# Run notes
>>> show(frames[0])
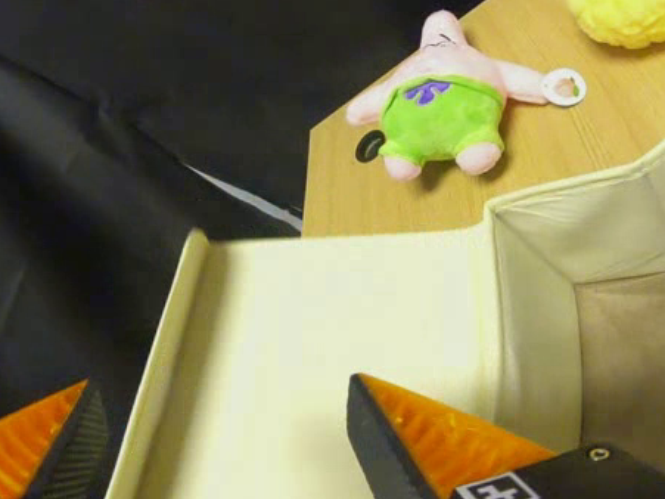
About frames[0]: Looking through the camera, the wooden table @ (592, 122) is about 412 millimeters away.
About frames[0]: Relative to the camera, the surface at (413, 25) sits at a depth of 734 millimeters.
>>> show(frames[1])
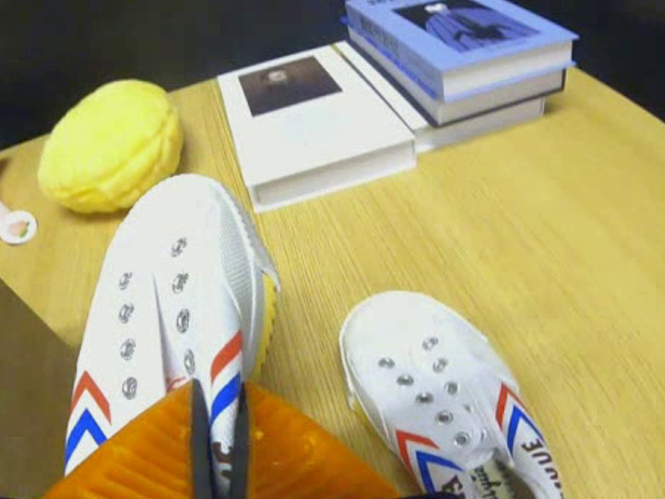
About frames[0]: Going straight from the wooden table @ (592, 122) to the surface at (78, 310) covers 795 millimeters.
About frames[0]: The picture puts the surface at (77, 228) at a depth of 791 millimeters.
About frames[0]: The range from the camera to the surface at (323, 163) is 784 millimeters.
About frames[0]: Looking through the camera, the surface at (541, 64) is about 490 millimeters away.
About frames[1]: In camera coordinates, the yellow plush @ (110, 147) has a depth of 398 millimeters.
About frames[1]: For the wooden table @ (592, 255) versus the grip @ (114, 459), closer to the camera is the grip.
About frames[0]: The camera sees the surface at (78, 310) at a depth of 732 millimeters.
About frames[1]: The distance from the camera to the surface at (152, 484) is 89 millimeters.
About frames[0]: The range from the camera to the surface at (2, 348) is 618 millimeters.
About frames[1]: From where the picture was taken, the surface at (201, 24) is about 670 millimeters away.
